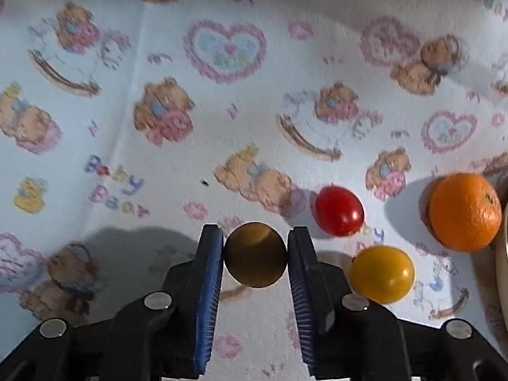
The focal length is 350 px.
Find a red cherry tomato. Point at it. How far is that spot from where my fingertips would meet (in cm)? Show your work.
Where the fingertips would meet: at (250, 236), depth ≈ 13.1 cm
Red cherry tomato: at (339, 211), depth ≈ 16.2 cm
Ahead = object depth - fingertip depth = 16.2 - 13.1 = 3.1 cm
Right of the fingertips ≈ 4.3 cm
Down from the fingertips ≈ -0.3 cm
Distance = sqrt(ahead^2 + right^2 + down^2) = sqrt(3.1^2 + 4.3^2 + (-0.3)^2) = 5.3 cm
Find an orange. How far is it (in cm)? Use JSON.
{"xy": [465, 211], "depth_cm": 16.6}
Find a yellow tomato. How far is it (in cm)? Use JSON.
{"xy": [382, 273], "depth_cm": 13.6}
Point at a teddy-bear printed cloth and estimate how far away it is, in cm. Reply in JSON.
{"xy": [140, 51], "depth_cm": 15.0}
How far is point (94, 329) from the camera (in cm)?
7.1
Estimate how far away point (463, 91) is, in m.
0.16
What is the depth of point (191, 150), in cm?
17.2
